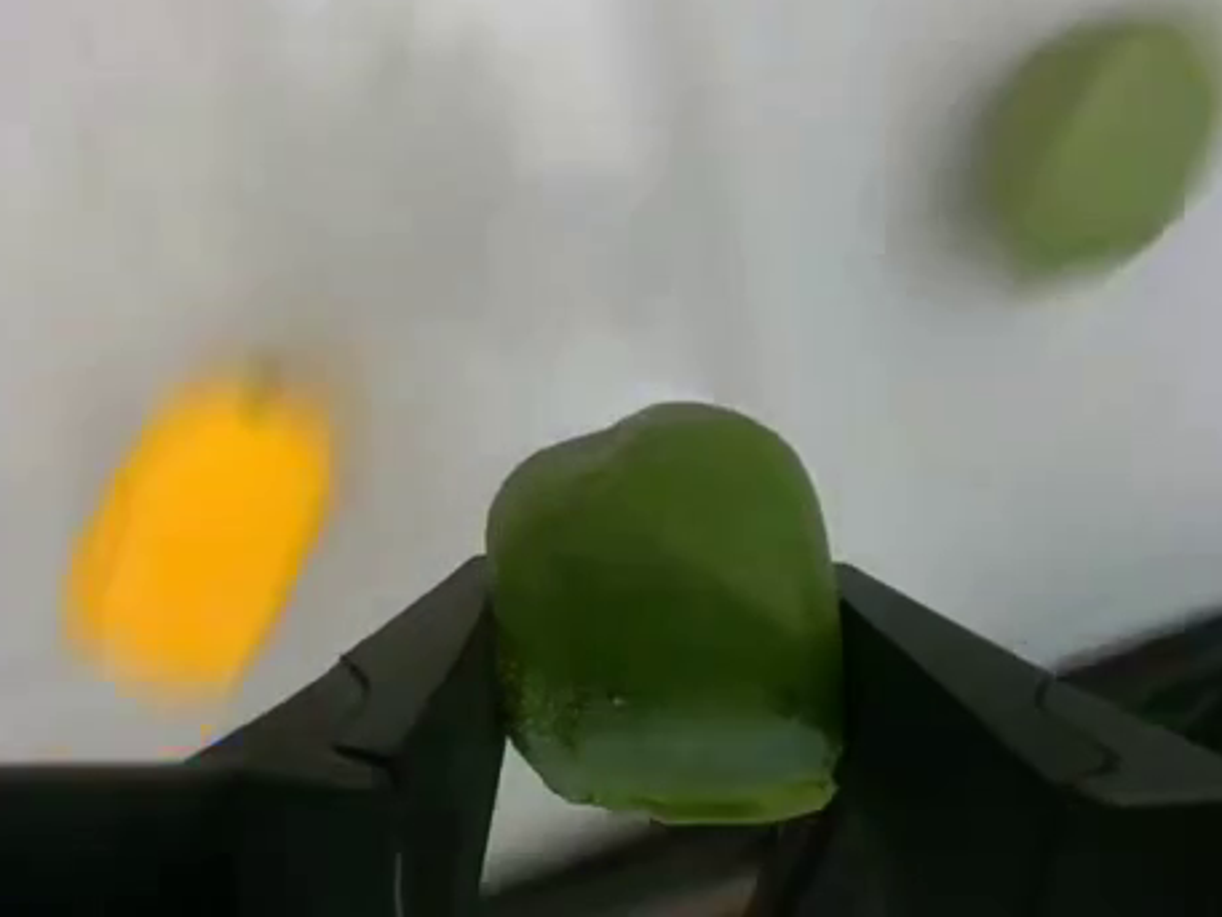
Q1. If the green fruit at [1105, 116] were pushed sideways until it fit snugly against the yellow fruit at [201, 530], which way would it travel in the photo, left or right? Answer in JSON.
A1. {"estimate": "left"}

Q2. In a Cartesian frame with y pointing up over the image, would subtracting the y of the green fruit at [1105, 116] from the y of the yellow fruit at [201, 530] give a positive or negative number? Answer in JSON.
A2. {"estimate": "negative"}

Q3. In the camera's image, would moving the green fruit at [1105, 116] straight to the left head it toward the yellow fruit at [201, 530]? Answer in JSON.
A3. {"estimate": "yes"}

Q4. Suppose the gripper picks items starting from the bottom of the frame and working up. Which of the green fruit at [1105, 116] or the yellow fruit at [201, 530] does it pick first? Answer in JSON.
A4. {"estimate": "the yellow fruit"}

